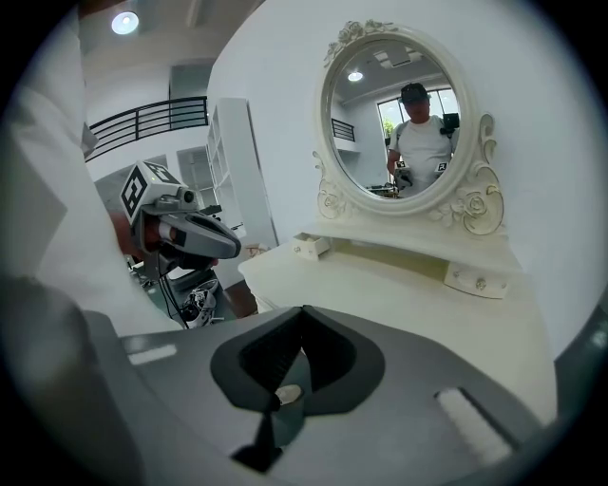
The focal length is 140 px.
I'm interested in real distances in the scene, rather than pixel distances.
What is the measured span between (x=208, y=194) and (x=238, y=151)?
2671 mm

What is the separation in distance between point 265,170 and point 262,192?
197 millimetres

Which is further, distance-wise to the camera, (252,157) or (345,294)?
(252,157)

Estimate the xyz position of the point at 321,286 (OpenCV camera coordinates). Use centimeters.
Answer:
(5.2, 13.8, 41.1)

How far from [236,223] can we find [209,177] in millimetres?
2201

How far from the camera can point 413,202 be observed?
1.202 ft

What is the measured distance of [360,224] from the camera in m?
0.549

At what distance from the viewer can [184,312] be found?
120.7 centimetres

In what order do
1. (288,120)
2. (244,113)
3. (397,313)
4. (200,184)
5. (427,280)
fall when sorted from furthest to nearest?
1. (200,184)
2. (244,113)
3. (288,120)
4. (427,280)
5. (397,313)

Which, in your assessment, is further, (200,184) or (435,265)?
(200,184)

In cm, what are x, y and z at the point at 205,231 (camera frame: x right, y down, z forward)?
(-12.3, -1.1, 15.8)

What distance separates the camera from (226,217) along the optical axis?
1.691 metres

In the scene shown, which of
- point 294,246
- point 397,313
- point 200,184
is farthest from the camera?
point 200,184

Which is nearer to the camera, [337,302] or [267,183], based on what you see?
[337,302]

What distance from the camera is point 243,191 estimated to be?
111.2cm

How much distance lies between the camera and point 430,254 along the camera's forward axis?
29.1cm

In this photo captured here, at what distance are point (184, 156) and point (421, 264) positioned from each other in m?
4.179

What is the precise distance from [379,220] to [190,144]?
385.4cm

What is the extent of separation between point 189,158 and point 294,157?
3377 millimetres

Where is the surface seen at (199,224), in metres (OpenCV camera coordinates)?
(-0.140, -0.020, 0.167)

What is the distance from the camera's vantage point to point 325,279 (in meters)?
0.434

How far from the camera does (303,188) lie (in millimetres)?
817

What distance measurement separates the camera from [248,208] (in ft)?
3.824
